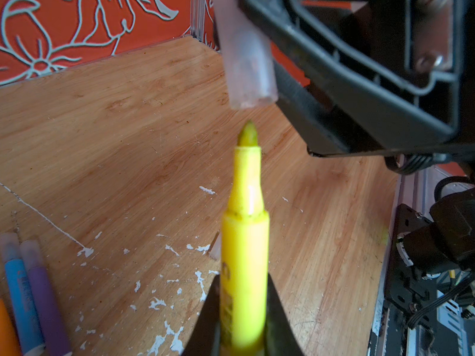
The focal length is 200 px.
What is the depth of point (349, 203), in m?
0.39
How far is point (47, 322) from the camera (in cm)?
20.0
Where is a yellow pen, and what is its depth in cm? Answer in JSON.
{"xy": [244, 246], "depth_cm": 6.1}
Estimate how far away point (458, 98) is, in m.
0.07
